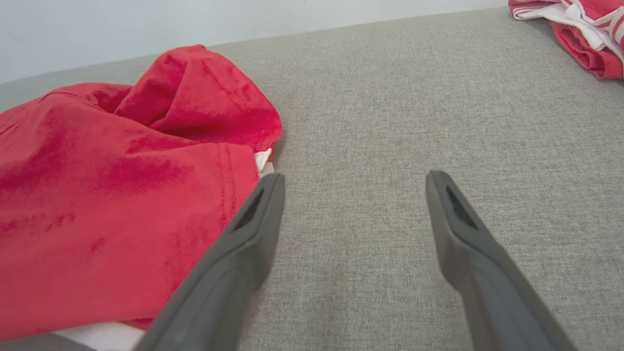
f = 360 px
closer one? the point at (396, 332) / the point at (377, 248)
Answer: point at (396, 332)
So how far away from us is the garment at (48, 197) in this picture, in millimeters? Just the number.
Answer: 213
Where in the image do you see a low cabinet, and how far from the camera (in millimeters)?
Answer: No low cabinet visible.
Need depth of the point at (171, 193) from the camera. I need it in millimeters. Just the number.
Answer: 193
